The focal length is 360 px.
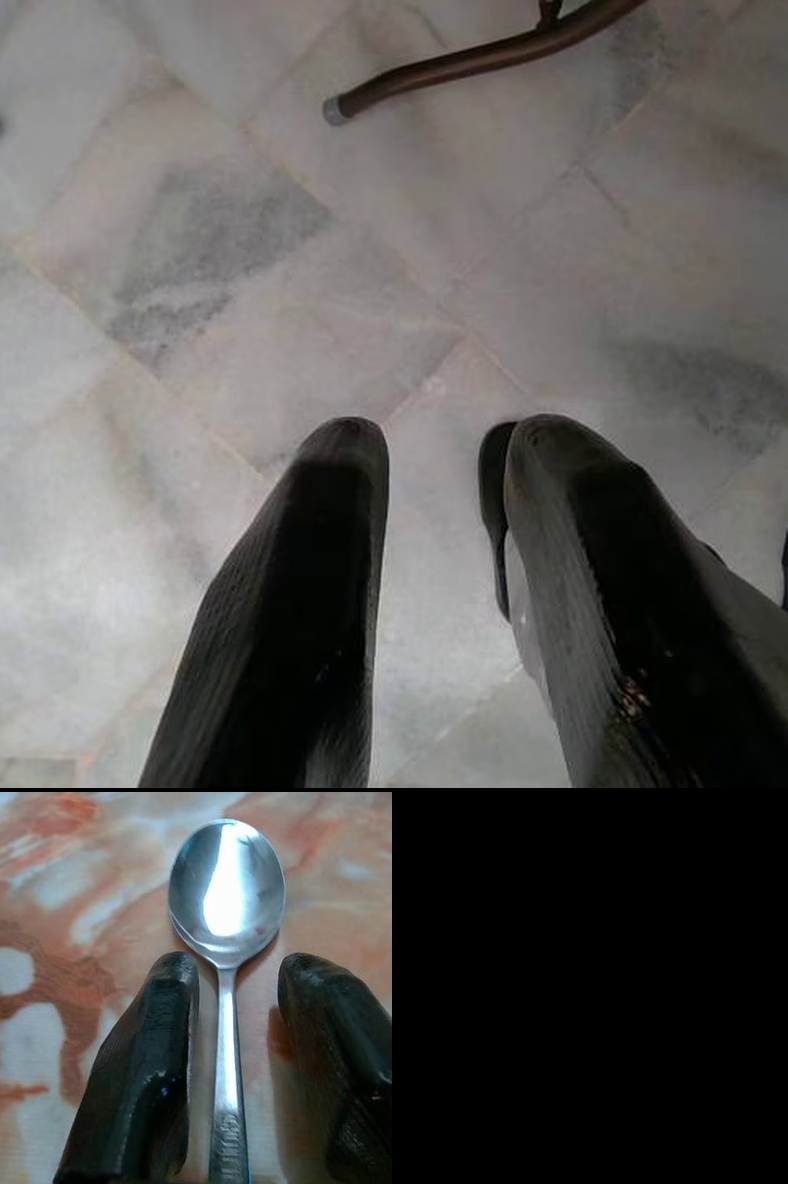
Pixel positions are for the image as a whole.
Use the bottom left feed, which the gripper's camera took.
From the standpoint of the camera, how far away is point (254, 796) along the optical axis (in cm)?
17.9

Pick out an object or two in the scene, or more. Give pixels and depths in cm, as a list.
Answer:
- spoon (227, 885): 12.7 cm

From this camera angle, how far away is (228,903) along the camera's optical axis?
0.409 feet

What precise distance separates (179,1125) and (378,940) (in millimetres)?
87

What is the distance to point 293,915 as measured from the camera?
121 mm

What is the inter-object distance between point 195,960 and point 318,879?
0.06 meters

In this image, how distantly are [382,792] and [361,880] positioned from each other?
0.236 feet

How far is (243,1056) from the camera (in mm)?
98

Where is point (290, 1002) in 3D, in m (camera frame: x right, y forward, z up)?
(0.025, 0.097, -0.004)

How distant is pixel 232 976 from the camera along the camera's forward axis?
116 millimetres

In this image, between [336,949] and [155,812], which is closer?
[336,949]

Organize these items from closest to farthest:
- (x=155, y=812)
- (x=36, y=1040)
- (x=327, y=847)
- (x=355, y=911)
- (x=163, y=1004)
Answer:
(x=163, y=1004) < (x=36, y=1040) < (x=355, y=911) < (x=327, y=847) < (x=155, y=812)

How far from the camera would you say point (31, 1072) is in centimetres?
9.8

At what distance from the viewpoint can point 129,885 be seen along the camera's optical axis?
14.0cm

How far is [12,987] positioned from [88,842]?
83 millimetres

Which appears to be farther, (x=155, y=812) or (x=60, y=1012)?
(x=155, y=812)

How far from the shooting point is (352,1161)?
7.1cm

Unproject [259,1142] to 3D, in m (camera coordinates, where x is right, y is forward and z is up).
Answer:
(0.014, 0.082, -0.034)
